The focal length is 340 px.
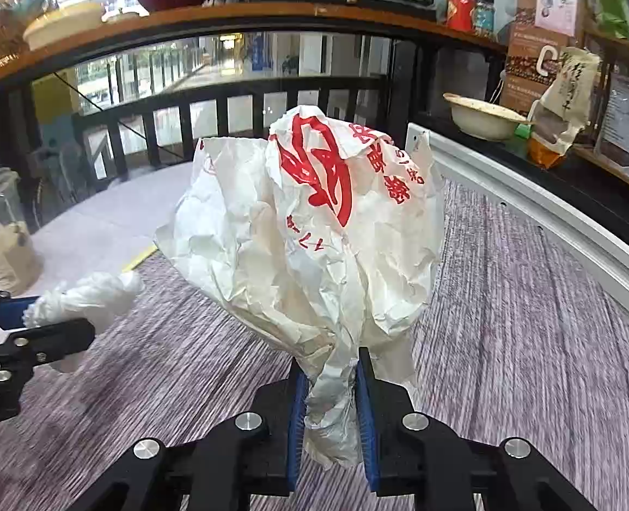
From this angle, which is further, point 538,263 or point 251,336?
point 538,263

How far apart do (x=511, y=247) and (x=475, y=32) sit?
0.79m

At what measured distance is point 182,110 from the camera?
3.592 ft

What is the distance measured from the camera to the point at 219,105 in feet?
3.75

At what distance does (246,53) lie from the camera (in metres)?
1.11

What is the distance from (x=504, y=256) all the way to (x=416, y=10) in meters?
0.78

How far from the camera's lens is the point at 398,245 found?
120 mm

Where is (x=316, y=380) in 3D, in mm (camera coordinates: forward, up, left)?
(98, -38, 0)

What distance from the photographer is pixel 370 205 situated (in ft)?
0.39

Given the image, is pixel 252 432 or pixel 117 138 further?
pixel 117 138

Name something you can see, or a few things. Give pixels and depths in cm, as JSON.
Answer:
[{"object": "white paper bag", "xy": [309, 234], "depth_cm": 10.0}]

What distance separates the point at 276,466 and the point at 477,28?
3.571ft

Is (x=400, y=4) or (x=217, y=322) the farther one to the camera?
(x=400, y=4)

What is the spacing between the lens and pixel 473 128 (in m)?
0.63

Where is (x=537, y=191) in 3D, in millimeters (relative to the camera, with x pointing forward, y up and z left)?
(511, 126, -406)

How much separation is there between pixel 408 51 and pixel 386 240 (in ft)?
4.42

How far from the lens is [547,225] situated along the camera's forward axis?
508 millimetres

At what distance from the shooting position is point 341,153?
0.12m
